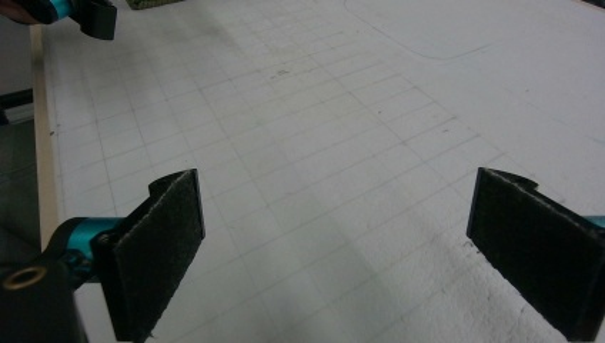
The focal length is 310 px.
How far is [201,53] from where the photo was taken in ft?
0.86

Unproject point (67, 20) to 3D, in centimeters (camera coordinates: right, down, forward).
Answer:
(-22.7, -14.6, 29.9)

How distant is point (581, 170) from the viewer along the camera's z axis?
7.18 inches

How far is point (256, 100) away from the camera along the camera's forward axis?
22.2 cm

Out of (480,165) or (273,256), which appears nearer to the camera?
(273,256)

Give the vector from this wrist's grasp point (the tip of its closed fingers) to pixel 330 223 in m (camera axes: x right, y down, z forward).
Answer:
(0.006, 0.020, 0.046)

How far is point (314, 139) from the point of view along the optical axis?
7.78 inches

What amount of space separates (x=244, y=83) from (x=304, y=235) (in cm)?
13.5

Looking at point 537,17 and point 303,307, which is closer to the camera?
point 303,307

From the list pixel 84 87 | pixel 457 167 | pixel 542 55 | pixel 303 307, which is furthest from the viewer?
pixel 542 55

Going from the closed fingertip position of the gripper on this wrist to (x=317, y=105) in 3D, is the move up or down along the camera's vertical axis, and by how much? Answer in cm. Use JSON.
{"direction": "up", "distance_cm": 5.3}

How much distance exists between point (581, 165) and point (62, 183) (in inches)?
11.98

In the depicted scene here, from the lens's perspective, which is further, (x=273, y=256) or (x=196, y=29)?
(x=196, y=29)

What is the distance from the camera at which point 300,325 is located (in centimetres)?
12.8

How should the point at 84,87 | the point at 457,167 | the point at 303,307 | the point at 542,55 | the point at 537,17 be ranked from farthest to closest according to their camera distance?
the point at 537,17, the point at 542,55, the point at 84,87, the point at 457,167, the point at 303,307

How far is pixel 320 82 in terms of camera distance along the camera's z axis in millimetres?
236

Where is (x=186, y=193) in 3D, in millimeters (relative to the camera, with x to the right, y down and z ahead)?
(-35, 7, 93)

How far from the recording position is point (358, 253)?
148 mm

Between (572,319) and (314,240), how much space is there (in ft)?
0.34

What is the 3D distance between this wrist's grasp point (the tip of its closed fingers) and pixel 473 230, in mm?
49

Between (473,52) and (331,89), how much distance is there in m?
0.14

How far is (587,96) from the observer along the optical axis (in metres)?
0.23

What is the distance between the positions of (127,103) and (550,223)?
242mm

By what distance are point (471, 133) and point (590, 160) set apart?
0.225ft

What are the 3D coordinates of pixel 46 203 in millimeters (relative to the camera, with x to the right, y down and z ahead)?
(-137, 17, 165)

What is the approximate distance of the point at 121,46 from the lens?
10.59 inches

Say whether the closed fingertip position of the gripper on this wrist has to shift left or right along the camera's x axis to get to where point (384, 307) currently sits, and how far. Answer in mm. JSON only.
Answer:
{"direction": "right", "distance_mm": 27}
